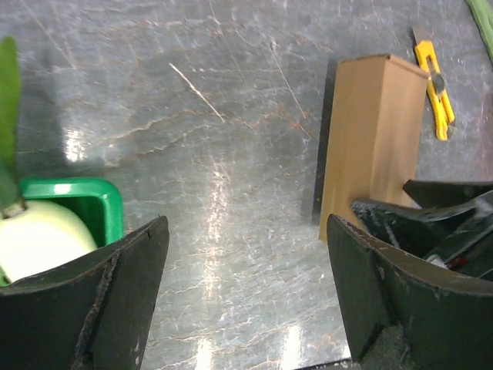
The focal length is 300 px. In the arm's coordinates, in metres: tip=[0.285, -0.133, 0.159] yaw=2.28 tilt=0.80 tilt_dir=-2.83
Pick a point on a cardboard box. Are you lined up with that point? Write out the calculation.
Cardboard box: at (380, 89)
Going straight down, the gripper lands at: (189, 185)
Gap right in the picture ≈ 0.157 m
Gap up in the picture ≈ 0.086 m
Picture right, in the arm's axes = (cos(yaw), sin(yaw)) = (cos(2.28), sin(2.28)) = (-0.651, 0.759)
Picture up, in the arm's axes = (-sin(yaw), cos(yaw)) = (-0.759, -0.651)
Move = gap right × picture right + gap up × picture up = 0.157 × (-0.651, 0.759) + 0.086 × (-0.759, -0.651) = (-0.167, 0.063) m
Goal = tip + move = (0.285, -0.133) + (-0.167, 0.063) = (0.118, -0.070) m
Distance to move = √((-0.167)² + 0.063²) = 0.178 m
Lined up (within 0.02 m)? 0.178 ≥ 0.02, so no
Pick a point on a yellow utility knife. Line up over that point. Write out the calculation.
Yellow utility knife: at (425, 50)
Going straight down, the gripper lands at: (189, 185)
Gap right in the picture ≈ 0.278 m
Gap up in the picture ≈ 0.145 m
Picture right, in the arm's axes = (cos(yaw), sin(yaw)) = (cos(2.28), sin(2.28)) = (-0.651, 0.759)
Picture up, in the arm's axes = (-sin(yaw), cos(yaw)) = (-0.759, -0.651)
Move = gap right × picture right + gap up × picture up = 0.278 × (-0.651, 0.759) + 0.145 × (-0.759, -0.651) = (-0.291, 0.117) m
Goal = tip + move = (0.285, -0.133) + (-0.291, 0.117) = (-0.006, -0.016) m
Distance to move = √((-0.291)² + 0.117²) = 0.314 m
Lined up before moving (within 0.02 m)? 0.314 ≥ 0.02, so no
